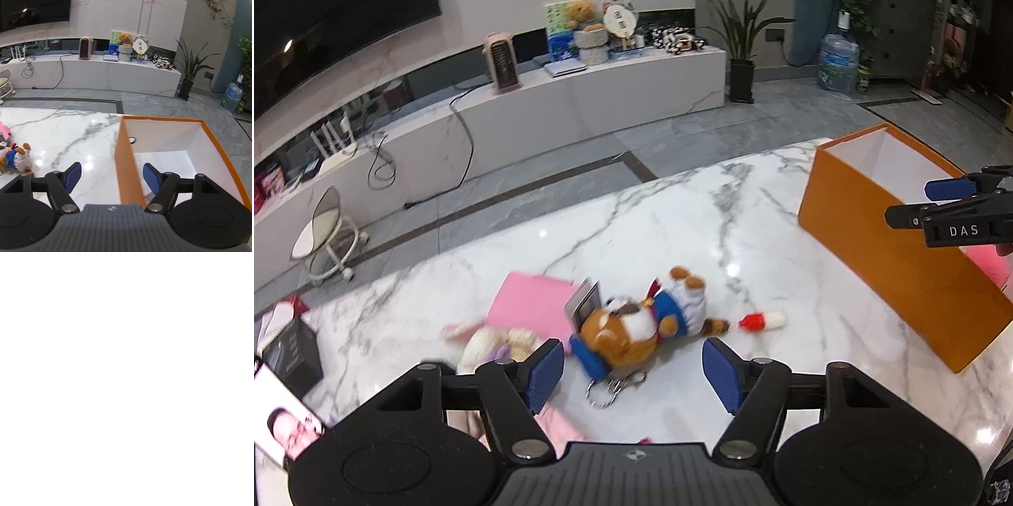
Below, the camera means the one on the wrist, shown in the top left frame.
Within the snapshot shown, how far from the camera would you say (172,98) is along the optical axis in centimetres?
159.7

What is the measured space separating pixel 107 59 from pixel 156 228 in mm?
1466

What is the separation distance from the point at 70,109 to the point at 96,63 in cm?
50.4

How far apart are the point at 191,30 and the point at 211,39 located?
0.323 metres

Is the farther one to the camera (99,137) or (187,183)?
(99,137)

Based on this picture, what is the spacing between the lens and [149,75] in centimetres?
141.5

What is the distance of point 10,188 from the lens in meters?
0.057

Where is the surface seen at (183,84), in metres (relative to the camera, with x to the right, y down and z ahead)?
(0.668, -0.482, 1.571)

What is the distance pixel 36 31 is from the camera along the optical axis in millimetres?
1140

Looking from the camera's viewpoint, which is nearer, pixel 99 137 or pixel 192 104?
pixel 99 137

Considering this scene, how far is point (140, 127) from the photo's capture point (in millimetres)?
306

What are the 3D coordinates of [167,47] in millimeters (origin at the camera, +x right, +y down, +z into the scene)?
(495, -898, 1477)

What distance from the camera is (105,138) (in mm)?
393

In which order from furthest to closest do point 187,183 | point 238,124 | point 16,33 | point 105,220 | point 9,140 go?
point 238,124 > point 16,33 > point 9,140 > point 187,183 > point 105,220

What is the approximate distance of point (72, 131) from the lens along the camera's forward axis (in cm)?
39.2

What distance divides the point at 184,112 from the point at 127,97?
599mm

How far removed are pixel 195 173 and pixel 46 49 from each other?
5.849 feet

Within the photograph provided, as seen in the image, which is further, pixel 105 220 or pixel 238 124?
pixel 238 124

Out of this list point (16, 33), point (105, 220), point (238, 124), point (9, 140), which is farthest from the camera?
point (238, 124)

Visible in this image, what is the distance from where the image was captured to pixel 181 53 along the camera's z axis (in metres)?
1.527

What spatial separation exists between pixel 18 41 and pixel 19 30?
0.442 feet

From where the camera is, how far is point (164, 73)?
1407mm

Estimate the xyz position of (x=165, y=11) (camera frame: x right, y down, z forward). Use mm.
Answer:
(455, -1225, 1186)
